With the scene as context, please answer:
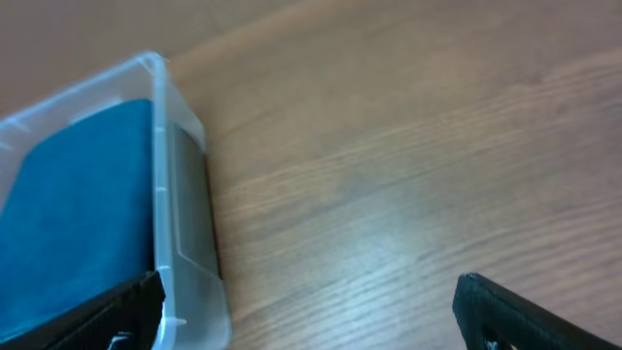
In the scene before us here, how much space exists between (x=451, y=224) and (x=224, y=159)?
12.79 inches

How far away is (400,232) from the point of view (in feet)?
1.167

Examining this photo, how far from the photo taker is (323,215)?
393 millimetres

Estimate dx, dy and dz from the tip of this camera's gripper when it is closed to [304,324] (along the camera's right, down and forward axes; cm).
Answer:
(-0.4, 12.7, 24.4)

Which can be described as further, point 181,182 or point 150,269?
point 181,182

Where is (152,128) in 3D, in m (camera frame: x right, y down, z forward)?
(-0.192, -0.055, 0.386)

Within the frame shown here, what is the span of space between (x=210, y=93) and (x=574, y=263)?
1.826 ft

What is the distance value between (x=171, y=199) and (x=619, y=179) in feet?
1.503

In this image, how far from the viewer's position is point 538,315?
6.5 centimetres

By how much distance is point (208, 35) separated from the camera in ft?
2.164

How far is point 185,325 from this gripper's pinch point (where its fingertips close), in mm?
226

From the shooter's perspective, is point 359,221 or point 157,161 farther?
point 359,221

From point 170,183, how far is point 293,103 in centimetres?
24.0

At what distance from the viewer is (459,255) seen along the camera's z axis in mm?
328

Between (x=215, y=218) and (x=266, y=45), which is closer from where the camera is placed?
(x=215, y=218)

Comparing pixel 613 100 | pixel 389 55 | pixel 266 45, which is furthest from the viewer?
pixel 266 45

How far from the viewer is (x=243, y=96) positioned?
539 millimetres

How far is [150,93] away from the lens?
0.482 metres

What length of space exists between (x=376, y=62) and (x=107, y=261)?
436 mm

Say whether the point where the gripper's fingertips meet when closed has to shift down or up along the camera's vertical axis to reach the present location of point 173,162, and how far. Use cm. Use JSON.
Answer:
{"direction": "up", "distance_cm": 4.8}

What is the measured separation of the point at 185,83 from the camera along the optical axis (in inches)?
23.78

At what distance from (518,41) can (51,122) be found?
694 mm

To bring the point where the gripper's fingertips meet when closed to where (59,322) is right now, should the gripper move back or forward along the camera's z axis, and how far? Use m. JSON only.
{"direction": "back", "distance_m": 0.033}

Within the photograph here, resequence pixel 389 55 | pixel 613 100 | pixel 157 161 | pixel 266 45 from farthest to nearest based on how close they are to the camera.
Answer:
pixel 266 45, pixel 389 55, pixel 613 100, pixel 157 161

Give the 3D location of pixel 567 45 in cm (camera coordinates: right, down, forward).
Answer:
(34.1, -16.9, 41.1)

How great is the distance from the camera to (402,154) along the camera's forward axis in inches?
15.85

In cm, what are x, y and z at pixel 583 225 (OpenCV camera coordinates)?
(27.3, 5.1, 31.0)
